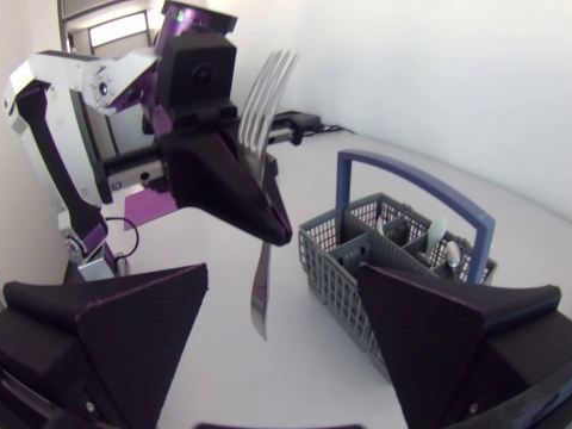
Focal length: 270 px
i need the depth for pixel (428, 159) Estimated at 0.762 m.
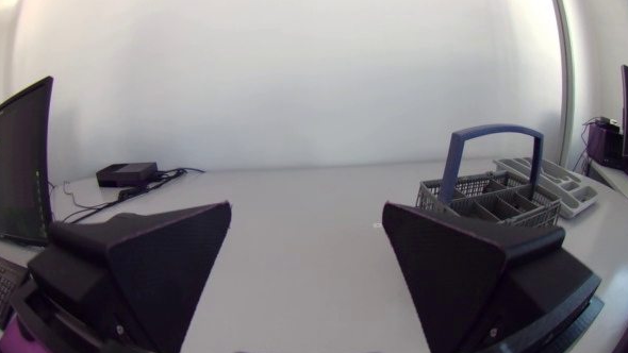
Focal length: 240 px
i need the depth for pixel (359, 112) Estimated at 0.763 m.
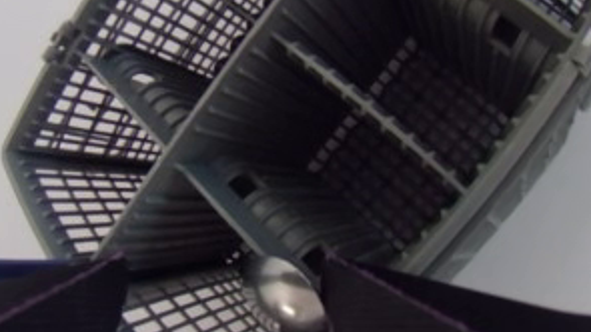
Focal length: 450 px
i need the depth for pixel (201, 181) Estimated at 0.137 m.
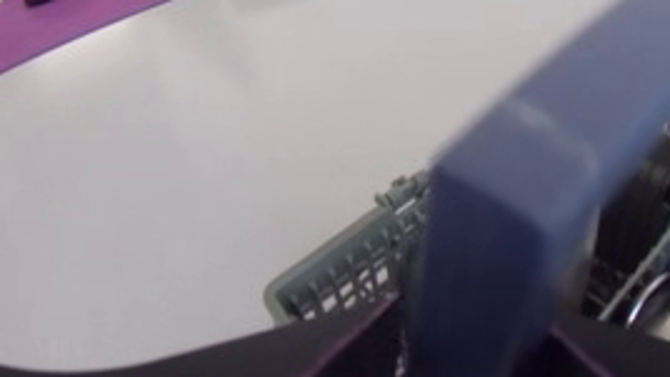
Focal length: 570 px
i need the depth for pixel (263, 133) Estimated at 0.405 m.
